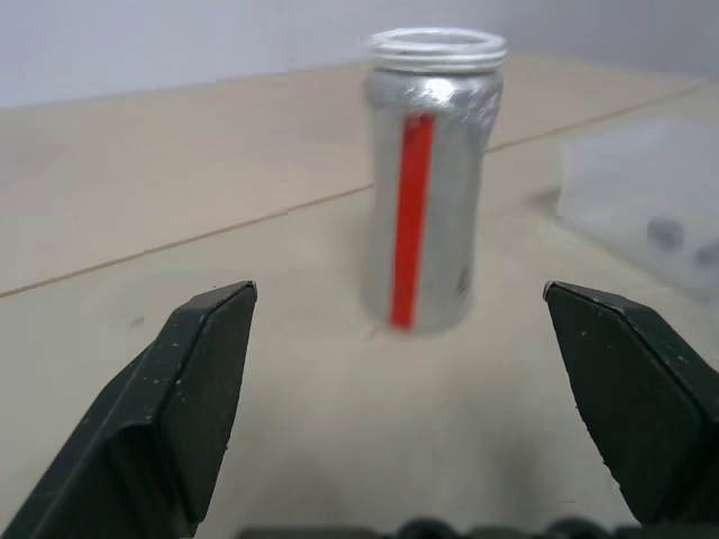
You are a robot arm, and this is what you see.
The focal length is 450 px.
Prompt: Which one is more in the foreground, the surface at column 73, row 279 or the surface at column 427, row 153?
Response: the surface at column 427, row 153

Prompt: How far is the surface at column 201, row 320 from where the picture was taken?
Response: approximately 74mm

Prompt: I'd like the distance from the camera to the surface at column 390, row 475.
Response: approximately 136mm

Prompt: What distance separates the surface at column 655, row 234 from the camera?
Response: approximately 247mm

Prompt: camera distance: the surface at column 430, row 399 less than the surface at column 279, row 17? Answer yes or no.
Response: yes

